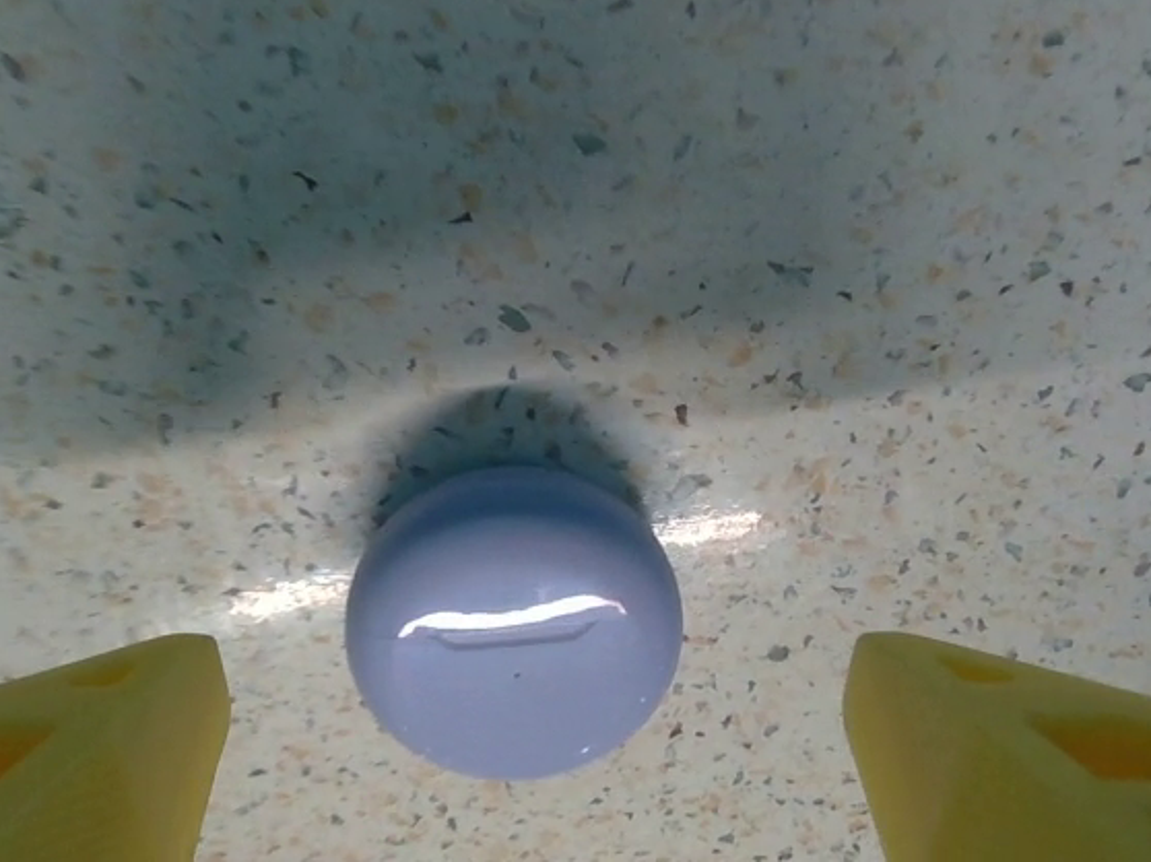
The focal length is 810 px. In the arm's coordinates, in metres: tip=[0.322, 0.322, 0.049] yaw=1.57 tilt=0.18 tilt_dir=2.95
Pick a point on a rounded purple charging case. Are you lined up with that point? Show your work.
Rounded purple charging case: at (512, 609)
Where the gripper would land: (529, 598)
Error right in the image ≈ -0.002 m
Error up in the image ≈ -0.002 m
Image right, in the arm's axes = (cos(yaw), sin(yaw)) = (cos(1.57), sin(1.57)) = (0.001, 1.000)
Image up, in the arm's axes = (-sin(yaw), cos(yaw)) = (-1.000, 0.001)
Move = error right × image right + error up × image up = -0.002 × (0.001, 1.000) + (-0.002) × (-1.000, 0.001) = (0.002, -0.002) m
New position = tip + move = (0.322, 0.322) + (0.002, -0.002) = (0.324, 0.320) m
Length of the move = √(0.002² + (-0.002)²) = 0.003 m
Lined up (within 0.02 m)? 0.003 < 0.02, so yes
